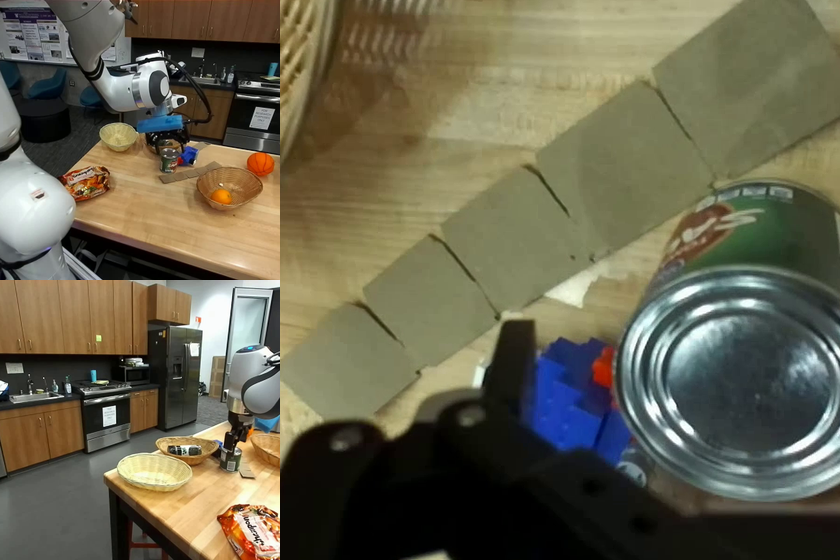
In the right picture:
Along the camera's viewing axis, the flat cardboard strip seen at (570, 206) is 24.3 centimetres out.
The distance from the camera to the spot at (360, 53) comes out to 24.8 centimetres.
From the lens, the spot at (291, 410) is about 34.2 centimetres away.
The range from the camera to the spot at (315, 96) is 19.5 centimetres.
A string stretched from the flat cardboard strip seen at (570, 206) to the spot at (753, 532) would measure 16.8 centimetres.
